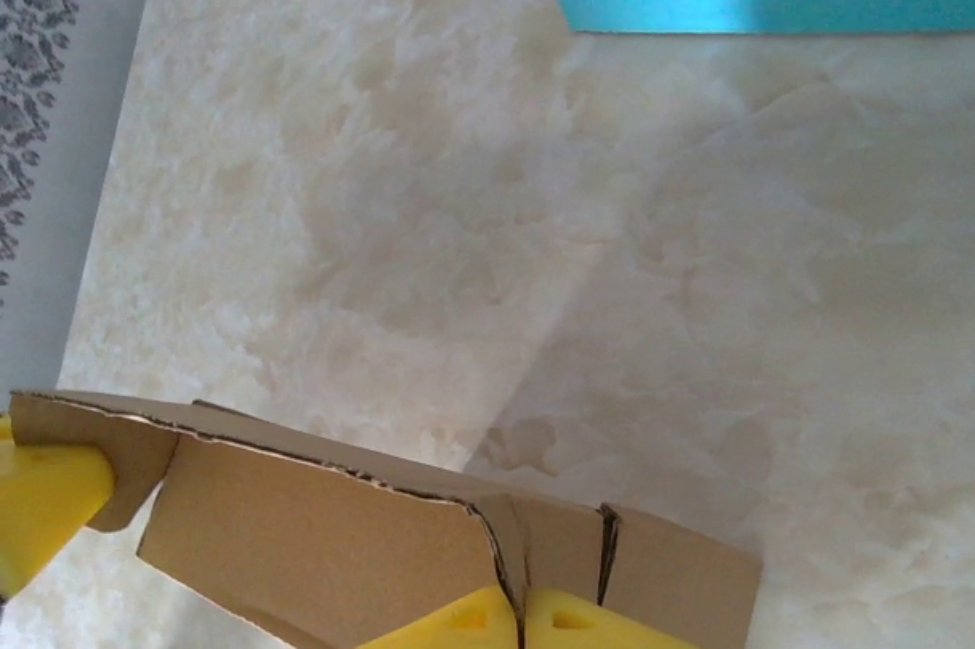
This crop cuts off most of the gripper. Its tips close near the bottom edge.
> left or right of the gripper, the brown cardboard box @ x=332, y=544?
Left
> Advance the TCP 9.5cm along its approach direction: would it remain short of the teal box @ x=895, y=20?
Yep
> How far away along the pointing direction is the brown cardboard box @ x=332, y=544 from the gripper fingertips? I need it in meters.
0.055m
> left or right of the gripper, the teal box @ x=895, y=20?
Right
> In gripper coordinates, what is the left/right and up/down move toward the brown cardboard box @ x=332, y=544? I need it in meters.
Left 0.045m and down 0.031m
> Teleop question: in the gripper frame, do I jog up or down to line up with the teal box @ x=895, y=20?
Up
